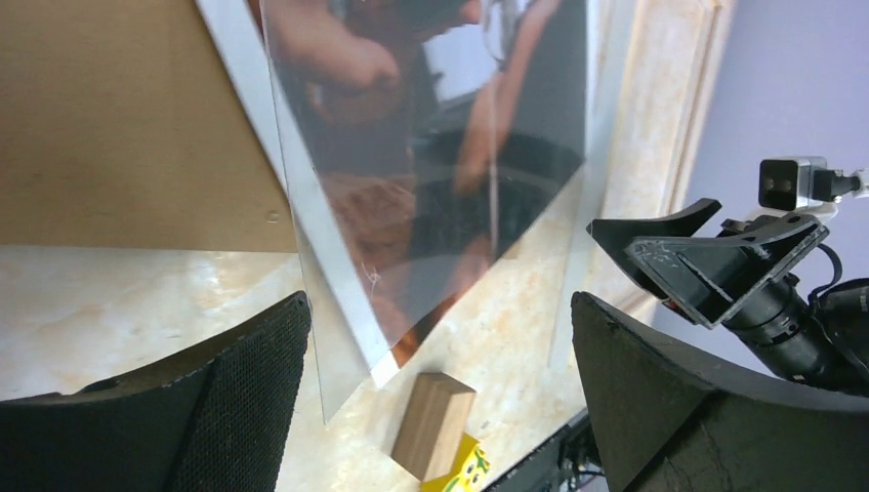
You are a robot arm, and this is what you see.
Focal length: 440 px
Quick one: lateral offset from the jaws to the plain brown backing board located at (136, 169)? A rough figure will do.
10 cm to the left
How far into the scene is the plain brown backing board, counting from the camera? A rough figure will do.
14 cm
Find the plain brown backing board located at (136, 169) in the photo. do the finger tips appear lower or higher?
lower
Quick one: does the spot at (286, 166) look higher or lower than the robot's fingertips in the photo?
higher
